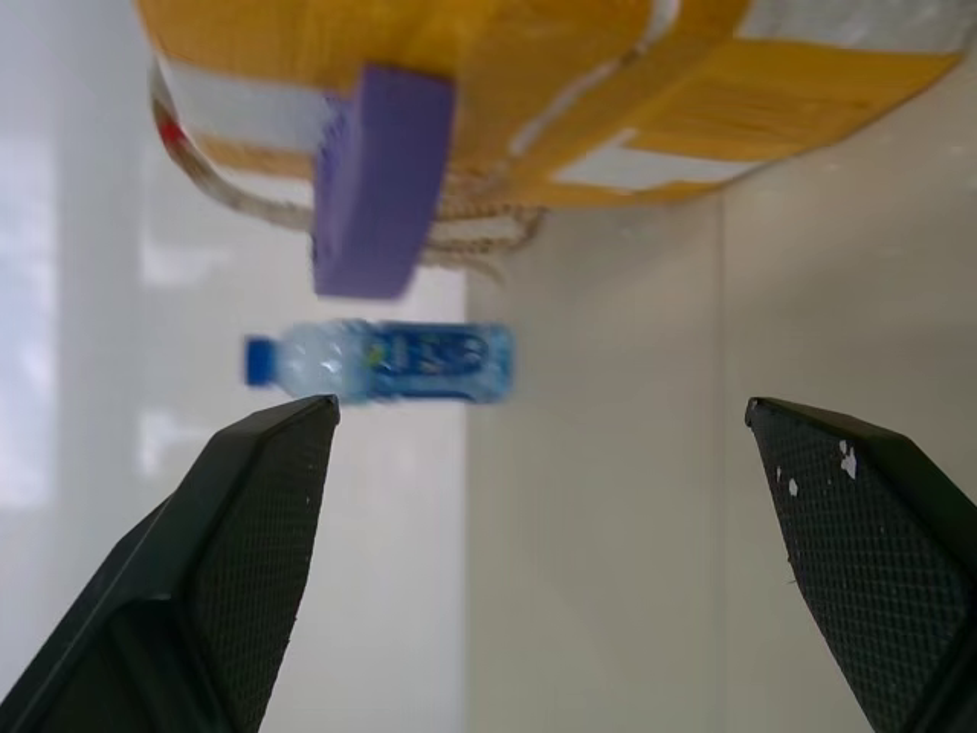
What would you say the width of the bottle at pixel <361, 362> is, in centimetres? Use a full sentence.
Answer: Side to side, the width of the bottle at pixel <361, 362> is about 6.0 cm.
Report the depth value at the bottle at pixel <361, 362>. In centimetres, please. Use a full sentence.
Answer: The bottle at pixel <361, 362> sits 46.6 cm from the camera.
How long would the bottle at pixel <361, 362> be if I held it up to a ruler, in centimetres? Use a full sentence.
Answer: The maximum extent of the bottle at pixel <361, 362> is roughly 20.4 cm.
